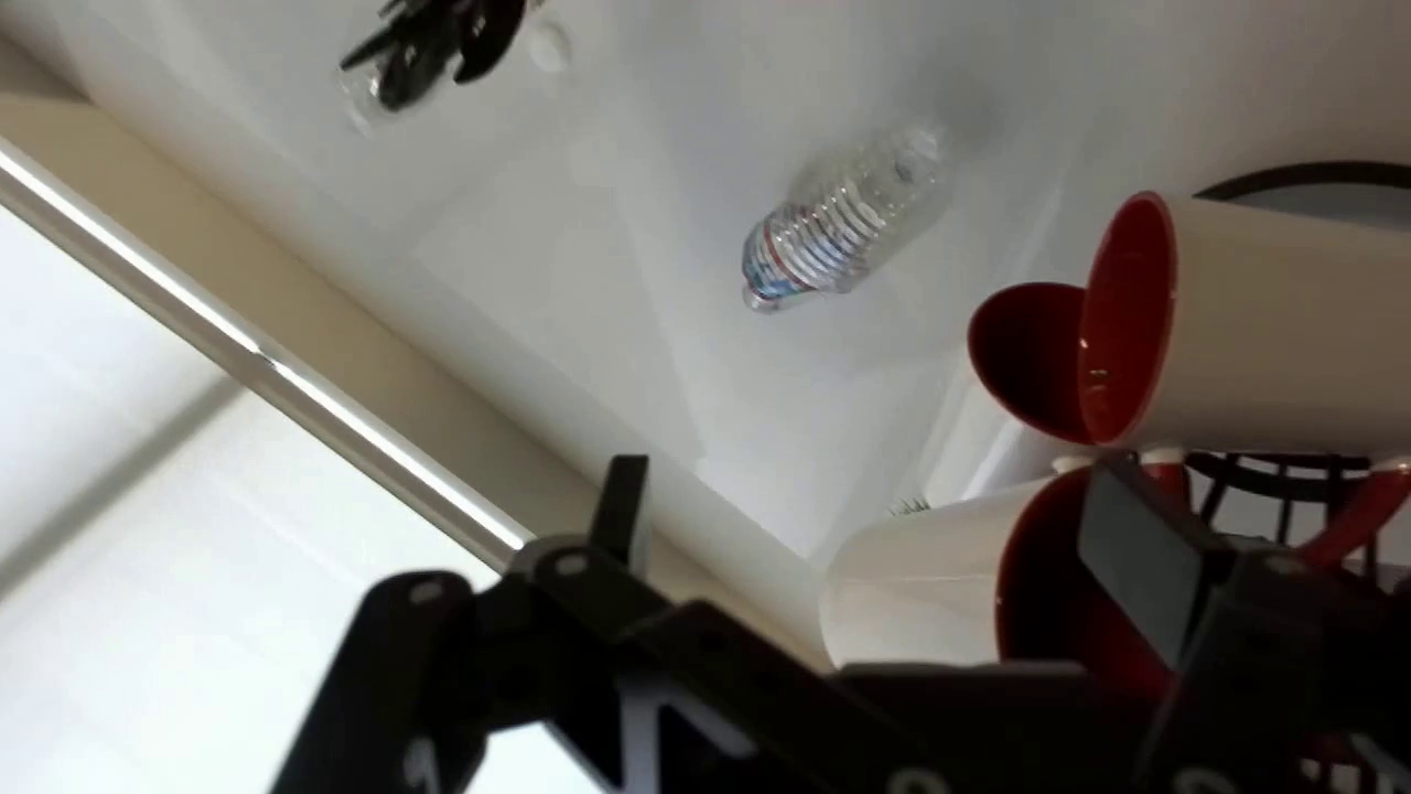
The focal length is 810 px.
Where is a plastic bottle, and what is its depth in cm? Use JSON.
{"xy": [840, 227], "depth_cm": 46.2}
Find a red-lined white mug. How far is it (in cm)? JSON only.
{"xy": [1241, 321], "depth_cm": 24.5}
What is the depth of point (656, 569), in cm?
107.5
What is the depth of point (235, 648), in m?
0.964
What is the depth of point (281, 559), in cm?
101.4
